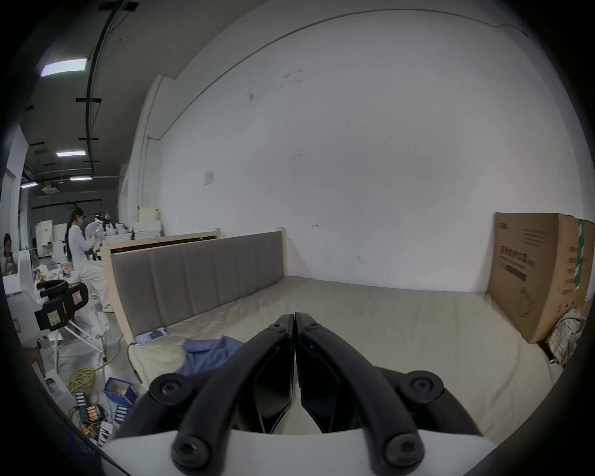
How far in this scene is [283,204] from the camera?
4.566 feet

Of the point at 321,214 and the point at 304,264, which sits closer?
the point at 321,214

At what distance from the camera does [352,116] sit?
101.7 centimetres

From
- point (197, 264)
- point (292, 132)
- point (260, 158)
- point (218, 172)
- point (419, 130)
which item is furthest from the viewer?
point (218, 172)

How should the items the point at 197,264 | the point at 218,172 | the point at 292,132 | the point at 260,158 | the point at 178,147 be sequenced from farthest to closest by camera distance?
the point at 178,147, the point at 218,172, the point at 260,158, the point at 292,132, the point at 197,264

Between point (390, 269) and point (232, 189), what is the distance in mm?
1608

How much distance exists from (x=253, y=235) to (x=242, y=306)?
0.45 metres

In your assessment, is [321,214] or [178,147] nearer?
[321,214]

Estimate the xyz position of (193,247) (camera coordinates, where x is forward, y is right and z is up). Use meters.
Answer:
(0.742, -0.494, -0.043)

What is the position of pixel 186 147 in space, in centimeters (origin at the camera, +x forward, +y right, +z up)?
(225.6, -180.5, 147.5)

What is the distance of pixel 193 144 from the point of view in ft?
6.99

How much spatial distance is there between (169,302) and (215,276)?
0.28 metres

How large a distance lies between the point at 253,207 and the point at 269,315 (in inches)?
41.77

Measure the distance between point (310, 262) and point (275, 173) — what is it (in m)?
0.78

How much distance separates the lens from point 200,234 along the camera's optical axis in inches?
63.86

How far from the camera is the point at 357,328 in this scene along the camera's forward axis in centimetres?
63.3

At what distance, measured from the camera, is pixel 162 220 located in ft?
10.00

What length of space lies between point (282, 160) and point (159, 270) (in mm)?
1184

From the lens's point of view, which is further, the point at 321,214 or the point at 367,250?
the point at 321,214

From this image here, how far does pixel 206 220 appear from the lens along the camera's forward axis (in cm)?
202.8

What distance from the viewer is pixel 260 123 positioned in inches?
56.63

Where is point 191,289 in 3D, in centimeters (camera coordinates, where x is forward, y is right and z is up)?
(72.2, -50.5, -24.3)

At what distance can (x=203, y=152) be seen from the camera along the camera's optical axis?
6.472ft
